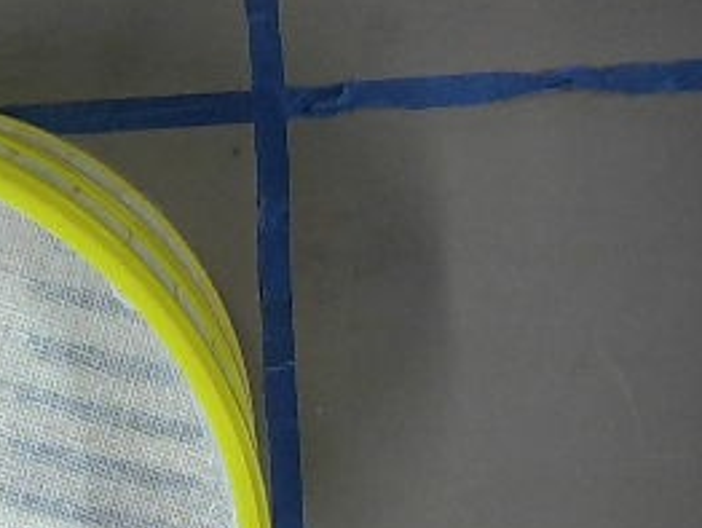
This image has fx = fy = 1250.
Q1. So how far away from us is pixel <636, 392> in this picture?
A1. roughly 417 mm

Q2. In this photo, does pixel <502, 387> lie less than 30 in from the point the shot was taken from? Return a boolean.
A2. true

